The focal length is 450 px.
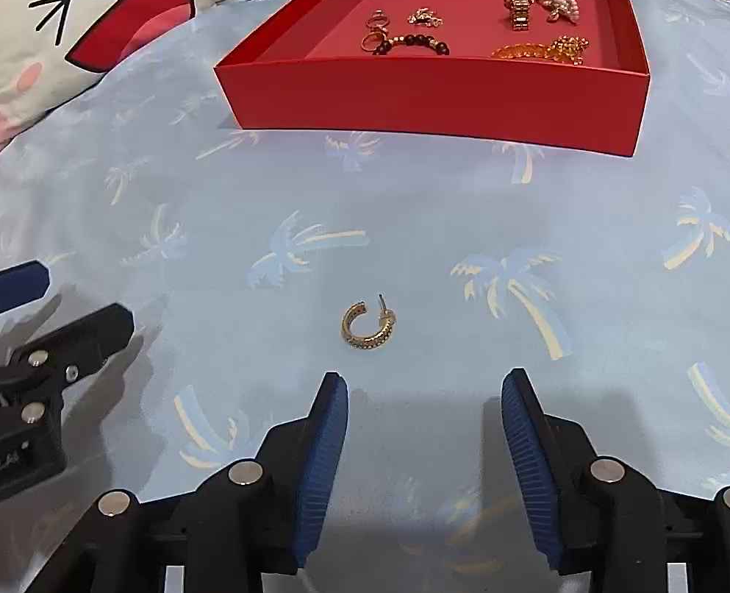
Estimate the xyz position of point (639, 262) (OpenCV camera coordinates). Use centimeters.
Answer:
(10.6, -1.2, 15.4)

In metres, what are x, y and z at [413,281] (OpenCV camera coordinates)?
(0.018, -0.006, 0.170)

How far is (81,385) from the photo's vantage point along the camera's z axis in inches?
6.61

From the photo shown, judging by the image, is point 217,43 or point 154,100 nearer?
point 154,100

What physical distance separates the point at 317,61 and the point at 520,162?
0.117 m

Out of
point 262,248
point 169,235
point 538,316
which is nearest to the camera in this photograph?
point 538,316

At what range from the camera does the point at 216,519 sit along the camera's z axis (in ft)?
0.224

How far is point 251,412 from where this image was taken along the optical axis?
0.484 ft

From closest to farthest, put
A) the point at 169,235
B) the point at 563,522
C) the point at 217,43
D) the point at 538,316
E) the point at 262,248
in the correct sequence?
the point at 563,522 → the point at 538,316 → the point at 262,248 → the point at 169,235 → the point at 217,43

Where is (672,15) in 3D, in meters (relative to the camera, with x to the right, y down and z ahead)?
(0.244, -0.229, 0.255)

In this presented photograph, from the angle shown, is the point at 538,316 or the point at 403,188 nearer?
the point at 538,316

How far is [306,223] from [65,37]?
0.490 metres

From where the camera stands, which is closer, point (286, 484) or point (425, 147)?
point (286, 484)

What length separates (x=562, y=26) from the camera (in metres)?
0.279

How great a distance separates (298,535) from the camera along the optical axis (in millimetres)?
71

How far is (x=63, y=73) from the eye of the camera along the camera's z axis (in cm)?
42.5

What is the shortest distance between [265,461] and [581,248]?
141 mm

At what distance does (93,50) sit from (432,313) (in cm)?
55.2

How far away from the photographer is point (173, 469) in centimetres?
13.8

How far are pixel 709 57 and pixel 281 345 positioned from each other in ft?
1.133

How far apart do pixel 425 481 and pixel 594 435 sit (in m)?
0.052

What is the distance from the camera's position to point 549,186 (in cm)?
19.1

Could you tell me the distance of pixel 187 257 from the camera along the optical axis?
205 millimetres
